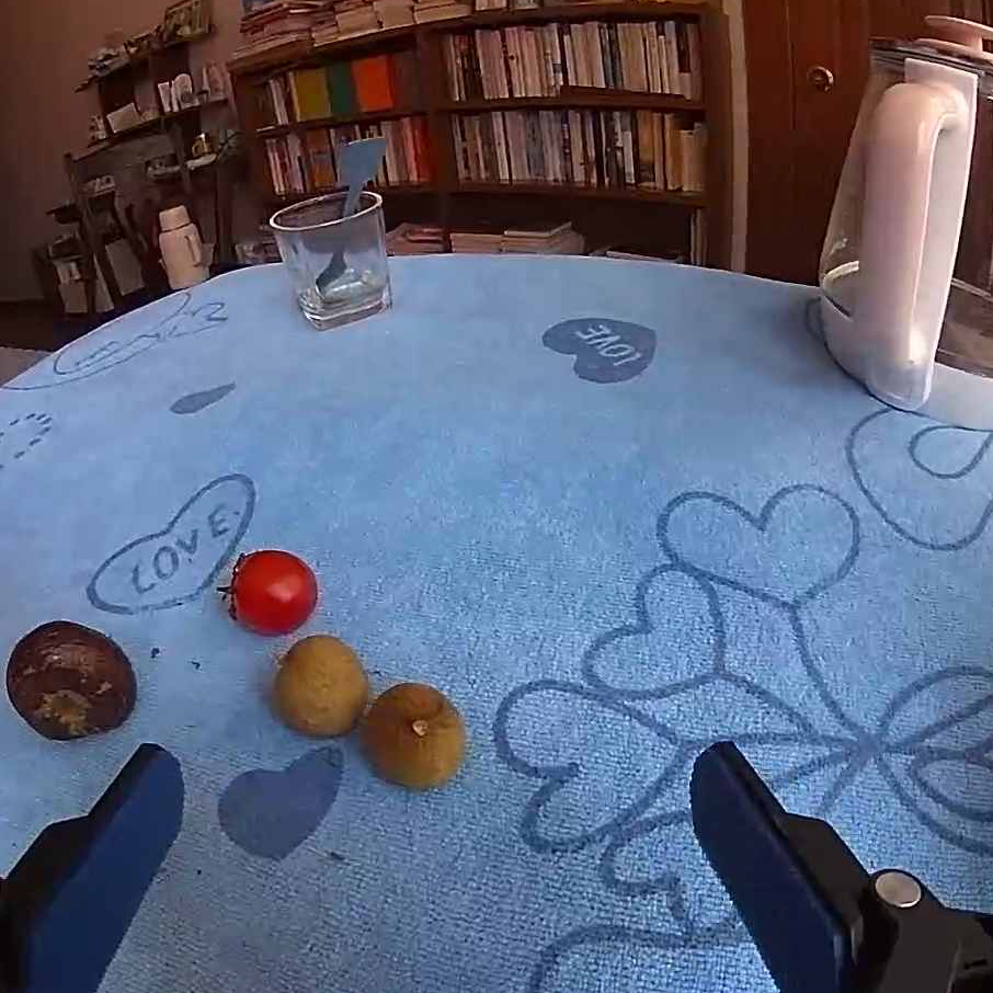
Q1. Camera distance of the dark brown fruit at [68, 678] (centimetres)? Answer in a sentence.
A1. In this image, the depth of the dark brown fruit at [68, 678] is roughly 17.4 cm.

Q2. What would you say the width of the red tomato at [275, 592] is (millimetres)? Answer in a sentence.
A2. The estimated width of the red tomato at [275, 592] is 29 mm.

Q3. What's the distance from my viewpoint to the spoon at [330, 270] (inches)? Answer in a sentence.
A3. In camera coordinates, the spoon at [330, 270] has a depth of 15.4 in.

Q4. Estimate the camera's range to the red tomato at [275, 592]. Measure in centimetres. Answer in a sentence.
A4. The range from the camera to the red tomato at [275, 592] is 20.6 cm.

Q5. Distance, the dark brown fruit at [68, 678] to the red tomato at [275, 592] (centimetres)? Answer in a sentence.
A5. A string stretched from the dark brown fruit at [68, 678] to the red tomato at [275, 592] would measure 7.0 cm.

